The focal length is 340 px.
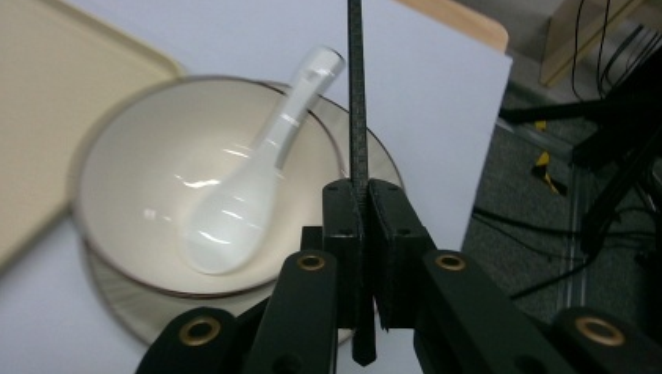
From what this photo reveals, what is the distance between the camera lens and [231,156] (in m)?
0.19

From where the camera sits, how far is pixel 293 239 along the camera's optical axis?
0.18 meters

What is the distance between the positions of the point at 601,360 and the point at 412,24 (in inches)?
14.42

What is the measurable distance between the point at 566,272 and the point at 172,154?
1.14 meters

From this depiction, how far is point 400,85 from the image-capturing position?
305 millimetres

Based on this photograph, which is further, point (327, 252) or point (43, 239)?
point (43, 239)

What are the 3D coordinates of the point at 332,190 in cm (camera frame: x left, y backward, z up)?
(0.0, -9.8, -0.1)

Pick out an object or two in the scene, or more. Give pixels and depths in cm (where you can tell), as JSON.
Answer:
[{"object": "black chopstick", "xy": [356, 93]}, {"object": "white bowl", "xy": [140, 178], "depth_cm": 16.3}, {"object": "white spoon", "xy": [257, 178], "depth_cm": 18.0}]

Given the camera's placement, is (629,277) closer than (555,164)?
Yes

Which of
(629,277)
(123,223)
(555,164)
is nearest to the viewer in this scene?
(123,223)

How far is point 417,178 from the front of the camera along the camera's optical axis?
26.0 cm

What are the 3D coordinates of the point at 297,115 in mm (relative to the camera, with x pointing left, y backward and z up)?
(17, -173, 36)

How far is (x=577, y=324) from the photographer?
5.6 centimetres

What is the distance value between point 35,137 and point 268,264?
0.572 ft

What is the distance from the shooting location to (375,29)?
0.34 metres

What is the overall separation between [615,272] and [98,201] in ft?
4.33

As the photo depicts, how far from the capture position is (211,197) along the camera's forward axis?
18.2cm

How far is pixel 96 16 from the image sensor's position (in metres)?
0.26
